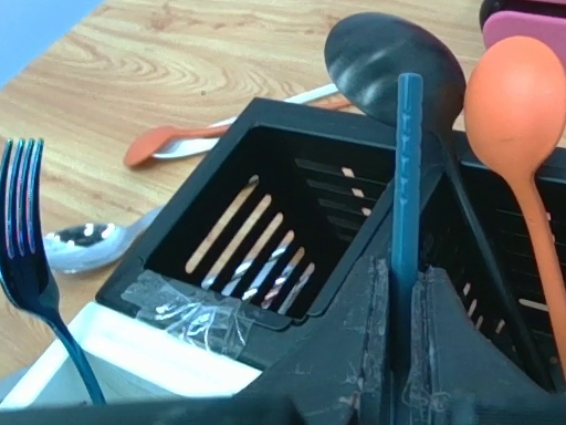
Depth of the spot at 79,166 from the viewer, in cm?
57.5 cm
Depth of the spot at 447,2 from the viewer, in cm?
53.4 cm
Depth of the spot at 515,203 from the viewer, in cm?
23.8 cm
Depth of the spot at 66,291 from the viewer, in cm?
48.5 cm
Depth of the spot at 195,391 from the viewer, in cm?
22.5 cm
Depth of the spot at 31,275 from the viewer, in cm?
25.1 cm
